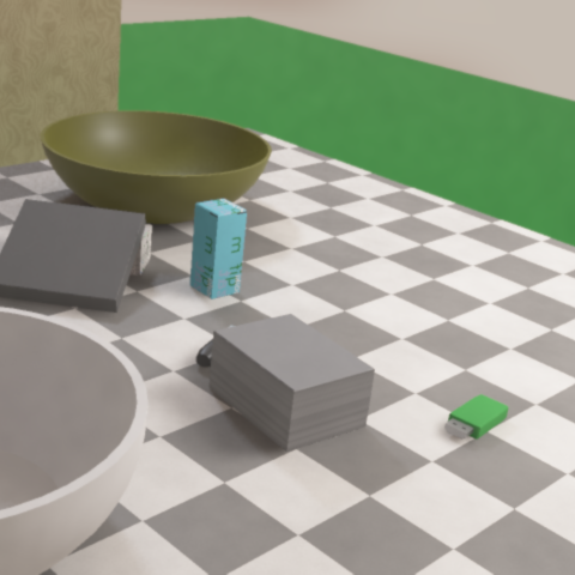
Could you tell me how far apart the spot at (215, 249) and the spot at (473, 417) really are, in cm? 21.9
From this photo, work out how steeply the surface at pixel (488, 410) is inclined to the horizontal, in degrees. 1
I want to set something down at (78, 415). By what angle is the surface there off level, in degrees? 57
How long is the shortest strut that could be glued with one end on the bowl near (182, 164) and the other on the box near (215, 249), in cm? 6.4
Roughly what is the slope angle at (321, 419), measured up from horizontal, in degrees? 90
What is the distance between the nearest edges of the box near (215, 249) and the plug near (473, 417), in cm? 19.9
